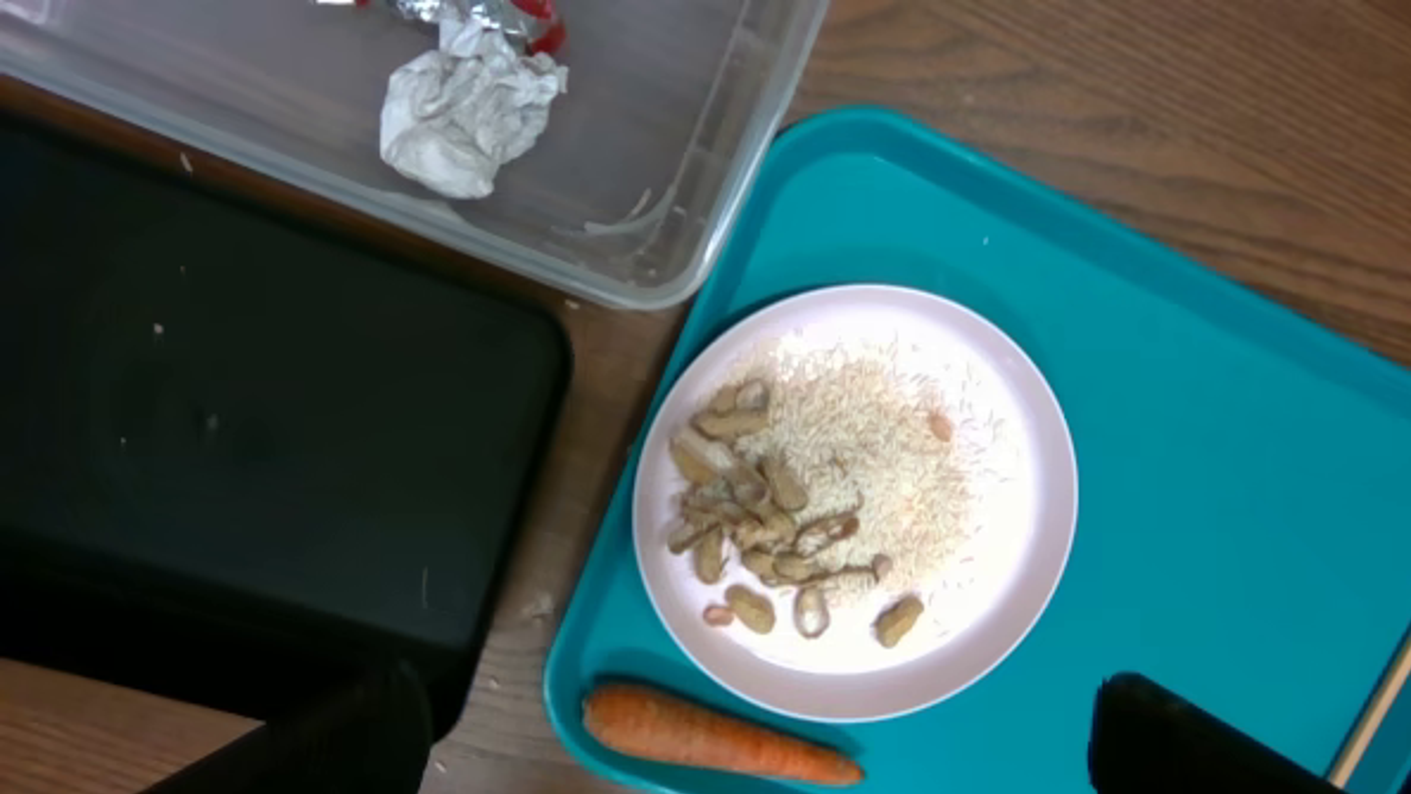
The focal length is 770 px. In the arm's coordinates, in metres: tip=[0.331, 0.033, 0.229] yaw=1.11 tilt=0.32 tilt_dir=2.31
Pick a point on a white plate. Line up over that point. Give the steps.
White plate: pixel (872, 685)
Going straight down, the gripper lands at: (694, 428)
Gap right in the image ≈ 0.078 m
Gap up in the image ≈ -0.117 m
Image right, in the arm's axes = (cos(yaw), sin(yaw)) = (cos(1.11), sin(1.11)) = (0.445, 0.896)
Image up, in the arm's axes = (-sin(yaw), cos(yaw)) = (-0.896, 0.445)
Move = gap right × image right + gap up × image up = 0.078 × (0.445, 0.896) + (-0.117) × (-0.896, 0.445) = (0.140, 0.018) m
Target = tip + move = (0.331, 0.033) + (0.140, 0.018) = (0.471, 0.051) m
Length of the move = √(0.140² + 0.018²) = 0.141 m
Already lined up (within 0.02 m)? 0.141 ≥ 0.02, so no
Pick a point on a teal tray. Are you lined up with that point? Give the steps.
Teal tray: pixel (1291, 471)
Going straight down, the gripper lands at: (694, 428)
Gap right in the image ≈ 0.279 m
Gap up in the image ≈ -0.026 m
Image right, in the arm's axes = (cos(yaw), sin(yaw)) = (cos(1.11), sin(1.11)) = (0.445, 0.896)
Image up, in the arm's axes = (-sin(yaw), cos(yaw)) = (-0.896, 0.445)
Move = gap right × image right + gap up × image up = 0.279 × (0.445, 0.896) + (-0.026) × (-0.896, 0.445) = (0.147, 0.238) m
Target = tip + move = (0.331, 0.033) + (0.147, 0.238) = (0.478, 0.271) m
Length of the move = √(0.147² + 0.238²) = 0.280 m
Lined up (within 0.02 m)? 0.280 ≥ 0.02, so no
